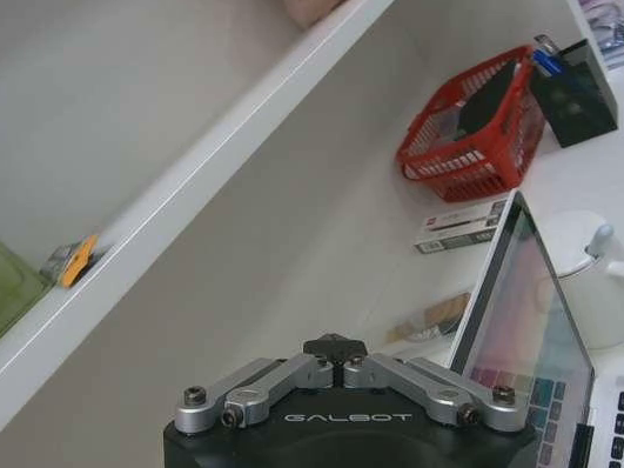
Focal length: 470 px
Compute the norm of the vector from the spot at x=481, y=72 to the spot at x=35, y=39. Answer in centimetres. The distance is about 65.6 centimetres.
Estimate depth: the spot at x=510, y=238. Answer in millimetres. Estimated at 270 millimetres.
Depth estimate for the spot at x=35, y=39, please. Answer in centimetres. It's about 44.2 centimetres away.
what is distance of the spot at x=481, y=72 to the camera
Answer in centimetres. That's 78.6 centimetres.
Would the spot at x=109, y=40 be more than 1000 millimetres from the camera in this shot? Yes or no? No.
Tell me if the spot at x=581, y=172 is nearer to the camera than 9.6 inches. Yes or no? No.
